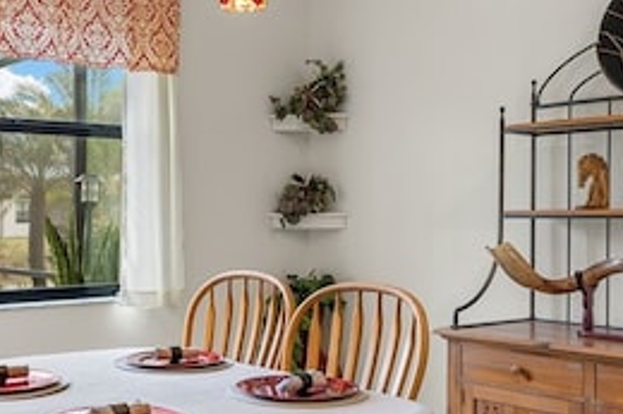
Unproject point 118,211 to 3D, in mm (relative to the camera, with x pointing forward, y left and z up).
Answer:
(3993, 882, -22)

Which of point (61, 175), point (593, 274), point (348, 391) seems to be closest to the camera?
point (348, 391)

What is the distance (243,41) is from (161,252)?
1156 millimetres

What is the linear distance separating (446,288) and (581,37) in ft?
3.90

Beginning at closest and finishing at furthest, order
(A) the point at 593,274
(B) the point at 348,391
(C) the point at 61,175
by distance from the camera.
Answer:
(B) the point at 348,391, (A) the point at 593,274, (C) the point at 61,175

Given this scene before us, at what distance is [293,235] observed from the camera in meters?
4.64

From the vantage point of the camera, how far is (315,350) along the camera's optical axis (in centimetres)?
287

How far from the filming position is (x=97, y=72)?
3.97 metres

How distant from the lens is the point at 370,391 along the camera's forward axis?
93.0 inches

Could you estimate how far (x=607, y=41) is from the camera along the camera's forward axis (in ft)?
11.2

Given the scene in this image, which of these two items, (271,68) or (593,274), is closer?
(593,274)

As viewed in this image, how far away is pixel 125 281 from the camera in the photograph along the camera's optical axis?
388 cm

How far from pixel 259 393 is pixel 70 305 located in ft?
5.94

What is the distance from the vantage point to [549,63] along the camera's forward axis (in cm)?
374

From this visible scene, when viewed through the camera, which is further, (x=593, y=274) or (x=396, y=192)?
(x=396, y=192)

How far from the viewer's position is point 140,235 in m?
3.90

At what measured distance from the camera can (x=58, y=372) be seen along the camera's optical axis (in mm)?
2418

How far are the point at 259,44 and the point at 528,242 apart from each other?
163 cm

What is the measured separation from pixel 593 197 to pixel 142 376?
1.85 m

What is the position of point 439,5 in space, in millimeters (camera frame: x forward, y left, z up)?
(4137, -555, 897)

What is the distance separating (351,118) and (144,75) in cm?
110

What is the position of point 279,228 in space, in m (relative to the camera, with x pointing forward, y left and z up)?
(4.55, 0.17, -0.11)
